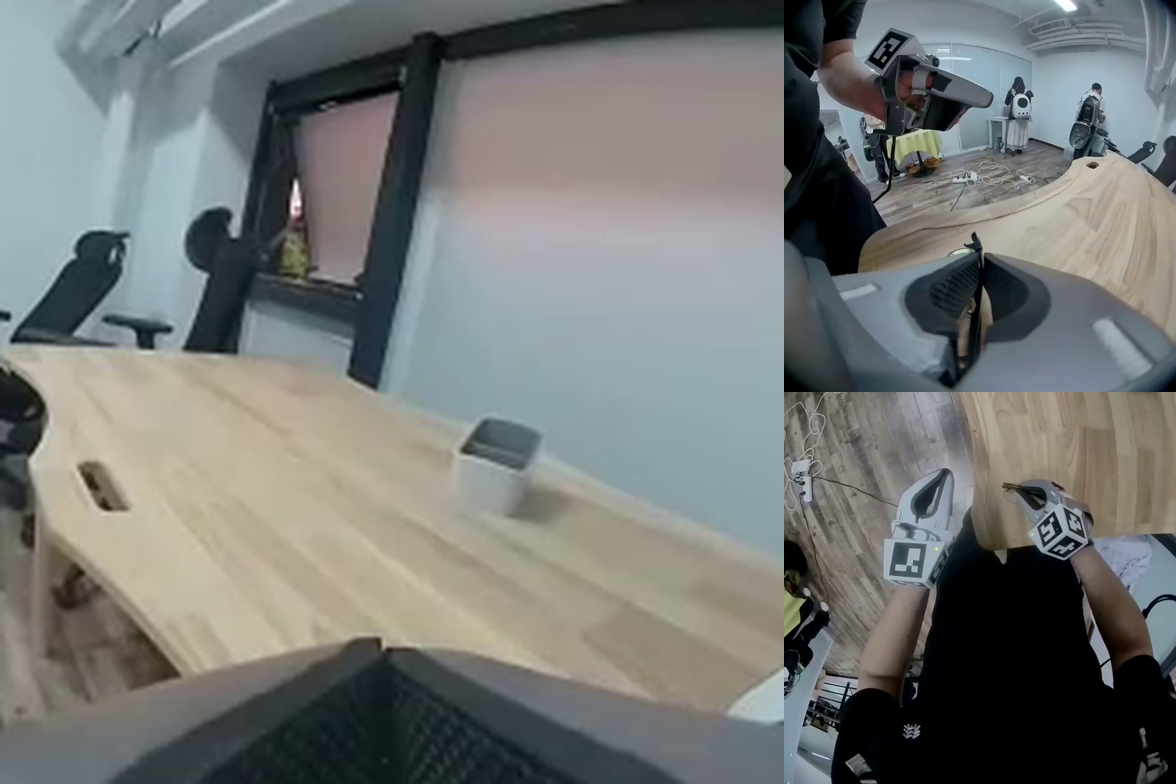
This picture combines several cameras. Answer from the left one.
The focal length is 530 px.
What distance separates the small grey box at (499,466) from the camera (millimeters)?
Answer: 616mm
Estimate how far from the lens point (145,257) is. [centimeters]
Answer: 252.4cm
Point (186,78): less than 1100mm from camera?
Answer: no
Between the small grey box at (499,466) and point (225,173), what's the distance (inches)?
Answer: 83.3in
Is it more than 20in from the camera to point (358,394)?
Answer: yes
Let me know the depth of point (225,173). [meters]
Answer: 2.215m
